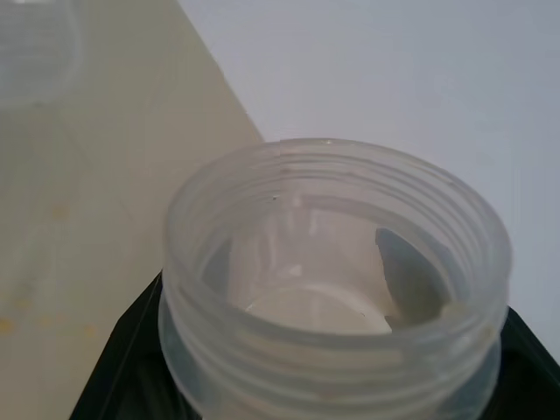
The real-world distance between point (x=113, y=337) and point (x=538, y=362) is approximately 85 millimetres.
The camera is separated from point (x=162, y=339) by 73 millimetres.
Between point (x=162, y=339) and point (x=141, y=348), the distance is 11 millimetres.
The distance between the lens and point (x=538, y=362) is 60 millimetres.
